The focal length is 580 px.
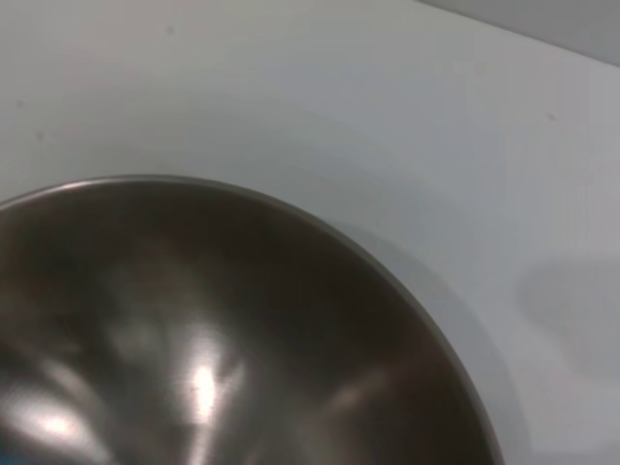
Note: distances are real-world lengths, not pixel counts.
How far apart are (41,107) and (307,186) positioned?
0.15 meters

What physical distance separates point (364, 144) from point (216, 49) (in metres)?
0.10

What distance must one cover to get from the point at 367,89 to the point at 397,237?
0.09 m

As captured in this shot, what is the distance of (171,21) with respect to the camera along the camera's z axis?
1.102 feet

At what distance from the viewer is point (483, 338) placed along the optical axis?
26.5 centimetres

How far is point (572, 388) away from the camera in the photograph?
0.849 ft

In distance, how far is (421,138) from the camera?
30.7cm

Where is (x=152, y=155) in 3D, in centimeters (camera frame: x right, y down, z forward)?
(-8.4, -4.0, 30.0)

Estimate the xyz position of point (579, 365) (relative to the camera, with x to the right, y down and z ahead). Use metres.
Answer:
(0.117, 0.059, 0.263)

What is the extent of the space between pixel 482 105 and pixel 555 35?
0.07m

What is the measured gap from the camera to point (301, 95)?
316 mm

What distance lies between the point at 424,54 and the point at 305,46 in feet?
0.22

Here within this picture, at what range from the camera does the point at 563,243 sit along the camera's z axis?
0.938ft

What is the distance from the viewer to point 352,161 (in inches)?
11.83

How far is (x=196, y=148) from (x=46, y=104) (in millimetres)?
85

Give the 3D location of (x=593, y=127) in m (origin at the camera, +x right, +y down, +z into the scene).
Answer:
(0.147, -0.057, 0.314)

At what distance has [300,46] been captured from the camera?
329 mm

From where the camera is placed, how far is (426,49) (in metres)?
0.33
